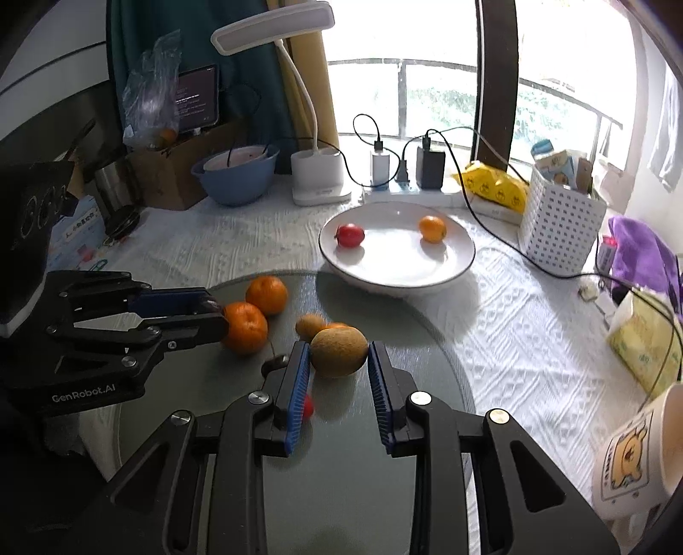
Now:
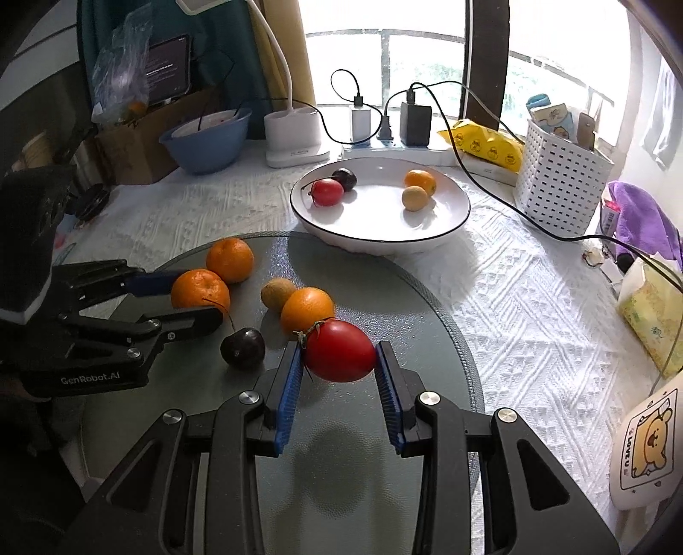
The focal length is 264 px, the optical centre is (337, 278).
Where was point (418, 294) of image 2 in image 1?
[425, 330]
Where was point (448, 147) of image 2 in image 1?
[459, 191]
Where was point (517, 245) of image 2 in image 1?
[517, 285]
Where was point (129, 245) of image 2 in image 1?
[164, 270]
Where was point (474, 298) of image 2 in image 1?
[474, 333]
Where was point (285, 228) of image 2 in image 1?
[313, 267]
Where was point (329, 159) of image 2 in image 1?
[351, 200]
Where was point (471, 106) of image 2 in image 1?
[482, 149]
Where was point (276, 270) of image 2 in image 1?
[306, 306]
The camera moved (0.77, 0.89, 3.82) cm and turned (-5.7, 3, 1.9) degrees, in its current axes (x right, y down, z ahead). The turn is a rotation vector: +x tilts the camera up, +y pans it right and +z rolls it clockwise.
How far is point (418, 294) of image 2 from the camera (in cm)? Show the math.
Match in image 1: (425, 330)
Lens distortion: small
Without the rotation = (425, 330) rotated by (5.7, -3, -1.9) degrees = (410, 300)
Shift in x = 410 - 418 = -8 px, too small to triangulate
Depth ≈ 18.8 cm
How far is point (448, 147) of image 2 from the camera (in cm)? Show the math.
Match in image 1: (459, 191)
Lens distortion: too large to triangulate
Depth ≈ 34.0 cm
